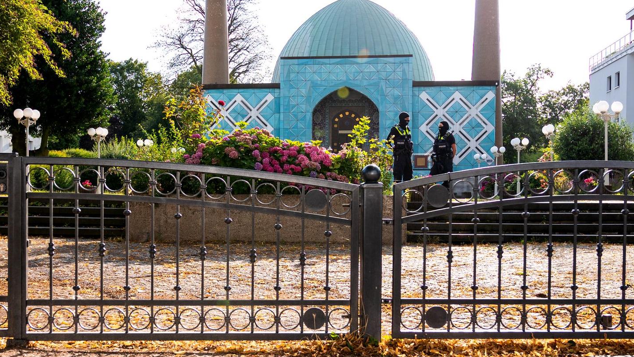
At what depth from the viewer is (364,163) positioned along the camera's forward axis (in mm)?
12034

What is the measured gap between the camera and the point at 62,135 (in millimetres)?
32440

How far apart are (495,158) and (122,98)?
1447 inches

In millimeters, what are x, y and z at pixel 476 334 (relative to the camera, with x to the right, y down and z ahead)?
(1118, 1090, 3920)

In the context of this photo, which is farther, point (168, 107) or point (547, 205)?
point (168, 107)

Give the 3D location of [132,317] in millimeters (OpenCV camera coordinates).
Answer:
(-1599, 1211, 5044)

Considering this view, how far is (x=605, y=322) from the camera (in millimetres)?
4068

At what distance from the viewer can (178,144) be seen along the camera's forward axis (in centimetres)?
1573

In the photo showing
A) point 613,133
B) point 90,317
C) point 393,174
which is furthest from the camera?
point 613,133

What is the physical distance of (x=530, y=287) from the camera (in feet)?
20.7

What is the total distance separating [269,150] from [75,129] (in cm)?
2391

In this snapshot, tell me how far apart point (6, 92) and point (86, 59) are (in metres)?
12.0

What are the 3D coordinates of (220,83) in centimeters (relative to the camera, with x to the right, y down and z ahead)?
(-468, -463, 2822)

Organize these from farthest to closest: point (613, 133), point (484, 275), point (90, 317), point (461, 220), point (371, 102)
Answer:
point (371, 102) > point (613, 133) > point (461, 220) > point (484, 275) > point (90, 317)

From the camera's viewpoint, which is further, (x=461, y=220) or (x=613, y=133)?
(x=613, y=133)

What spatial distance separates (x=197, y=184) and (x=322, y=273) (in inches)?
159

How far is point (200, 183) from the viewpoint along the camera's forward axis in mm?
4088

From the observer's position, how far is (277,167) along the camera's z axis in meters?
11.1

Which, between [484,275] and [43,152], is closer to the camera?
[484,275]

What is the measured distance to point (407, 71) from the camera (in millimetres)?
26043

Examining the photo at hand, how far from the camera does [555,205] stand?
12.2 metres

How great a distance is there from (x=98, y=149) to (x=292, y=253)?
16.1 meters

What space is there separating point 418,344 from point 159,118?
44.8 meters
